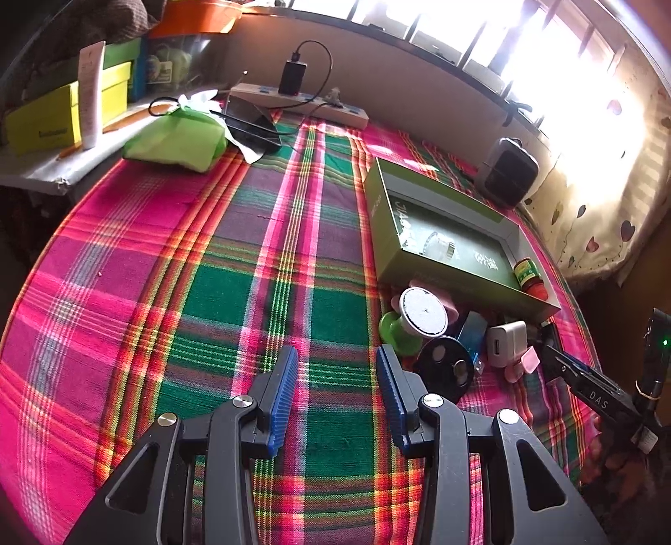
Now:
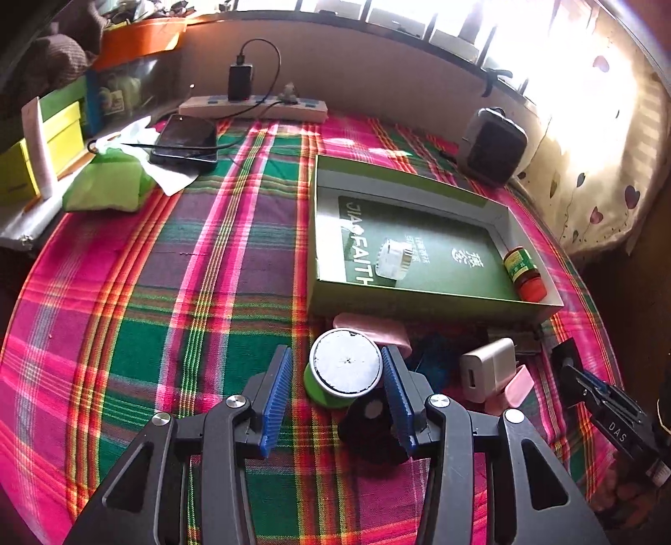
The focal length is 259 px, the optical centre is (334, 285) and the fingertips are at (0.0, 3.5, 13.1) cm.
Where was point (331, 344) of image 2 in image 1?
[414, 297]
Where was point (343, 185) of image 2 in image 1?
[391, 186]
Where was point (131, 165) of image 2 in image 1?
[211, 128]
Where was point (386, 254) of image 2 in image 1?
[436, 243]
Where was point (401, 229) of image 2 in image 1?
[438, 230]
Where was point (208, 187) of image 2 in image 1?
[275, 165]
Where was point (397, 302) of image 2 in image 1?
[448, 279]
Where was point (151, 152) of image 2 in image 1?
[222, 122]
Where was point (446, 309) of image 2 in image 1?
[478, 292]
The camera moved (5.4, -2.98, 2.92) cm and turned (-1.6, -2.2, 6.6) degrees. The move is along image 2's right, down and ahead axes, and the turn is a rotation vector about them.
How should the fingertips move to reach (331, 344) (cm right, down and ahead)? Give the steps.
In image 1: (414, 297)
Lens distortion: small
With the camera's turn undone = (414, 297) rotated by (1.6, 2.2, -6.6) degrees = (425, 280)
Disparity in x = 425 - 331 = 94 px
Pixels from centre = 425 - 334 = 91 px
Depth = (focal length · move right - pixels from centre · move ahead) / disparity = (259 · 5.4 - 91 · 2.92) / 94 = (1398.6 - 265.72) / 94 = 1132.88 / 94 = 12.1 cm
Right of the camera = (x - centre x) · depth / focal length = (331 - 334) · 12.1 / 259 = -0.1 cm
Down from the camera = (y - centre y) · depth / focal length = (344 - 285) · 12.1 / 259 = 2.8 cm
From the fingertips = (right, down, depth) - fingertips = (-0.1, 2.8, 12.1) - (0.0, 3.5, 13.1) = (-0.1, -0.7, -1.0) cm
Would closing now pinch that exact spot? yes
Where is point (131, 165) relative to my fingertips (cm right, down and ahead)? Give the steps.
In image 1: (211, 128)
Lens distortion: too large to triangulate
Depth ≈ 14.5 cm
Right of the camera ≈ -16.5 cm
Down from the camera ≈ -9.7 cm
From the fingertips = (right, down, depth) - fingertips = (-16.5, -9.7, 14.5) - (0.0, 3.5, 13.1) = (-16.5, -13.2, 1.4) cm
Would closing now pinch that exact spot? no
